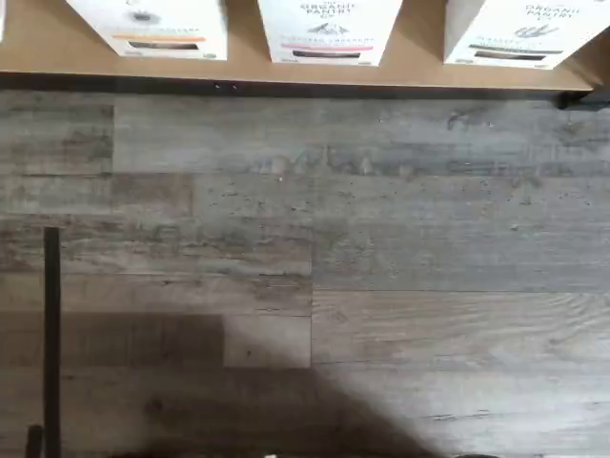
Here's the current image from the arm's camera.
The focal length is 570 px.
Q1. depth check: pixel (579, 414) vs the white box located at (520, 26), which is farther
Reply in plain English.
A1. Comparing how far pixel (579, 414) and the white box located at (520, 26) are from the camera, the farther is pixel (579, 414).

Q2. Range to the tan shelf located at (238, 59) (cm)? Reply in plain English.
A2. The distance between the lens and the tan shelf located at (238, 59) is 64.5 centimetres.

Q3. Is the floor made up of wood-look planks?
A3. Yes, wood-look planks.

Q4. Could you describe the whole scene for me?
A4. A grey, weathered wood-look floor fills most of the view, with a shadow across the lower part. Along the top edge, white printed packages sit on a tan shelf with a dark edge. A thin dark bar stands out at the left.

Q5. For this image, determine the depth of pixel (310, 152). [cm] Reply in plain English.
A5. The z-distance from the camera to pixel (310, 152) is 71.4 centimetres.

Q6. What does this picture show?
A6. It shows a grey plank floor in front of a tan shelf holding white packages with printed labels.

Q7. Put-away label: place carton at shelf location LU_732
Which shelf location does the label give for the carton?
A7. The carton goes at shelf location LU_732.

